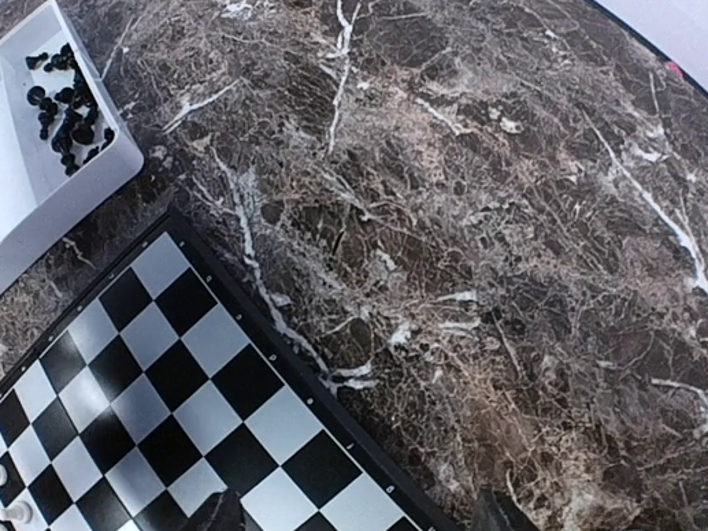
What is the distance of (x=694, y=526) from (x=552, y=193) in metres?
0.24

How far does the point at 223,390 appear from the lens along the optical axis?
0.817ft

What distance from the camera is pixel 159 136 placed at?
0.33 metres

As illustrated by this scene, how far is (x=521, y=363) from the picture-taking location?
0.25 meters

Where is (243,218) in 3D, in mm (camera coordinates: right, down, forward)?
(-73, -31, 302)

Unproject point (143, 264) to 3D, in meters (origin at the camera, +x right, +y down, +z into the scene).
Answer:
(-0.135, -0.001, 0.280)

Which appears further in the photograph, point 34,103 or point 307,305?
point 34,103

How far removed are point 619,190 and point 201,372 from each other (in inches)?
11.45

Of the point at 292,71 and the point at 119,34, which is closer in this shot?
the point at 292,71

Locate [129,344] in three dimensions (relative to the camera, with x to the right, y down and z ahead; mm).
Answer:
(-138, 48, 264)

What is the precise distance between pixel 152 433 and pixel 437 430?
16.4 cm

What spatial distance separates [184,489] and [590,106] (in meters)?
0.37

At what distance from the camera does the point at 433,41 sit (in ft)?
1.11

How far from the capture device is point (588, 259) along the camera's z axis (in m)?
0.27

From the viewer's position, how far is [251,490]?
229 mm

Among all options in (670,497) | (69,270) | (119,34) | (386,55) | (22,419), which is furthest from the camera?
(119,34)

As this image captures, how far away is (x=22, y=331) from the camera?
29.3 cm

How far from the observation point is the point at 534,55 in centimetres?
32.5

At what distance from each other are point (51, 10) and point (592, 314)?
0.57 metres

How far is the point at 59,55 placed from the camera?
0.37 meters

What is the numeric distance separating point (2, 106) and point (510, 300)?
1.670 feet

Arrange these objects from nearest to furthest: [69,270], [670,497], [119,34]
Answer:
[670,497] < [69,270] < [119,34]

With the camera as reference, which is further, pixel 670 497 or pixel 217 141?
pixel 217 141
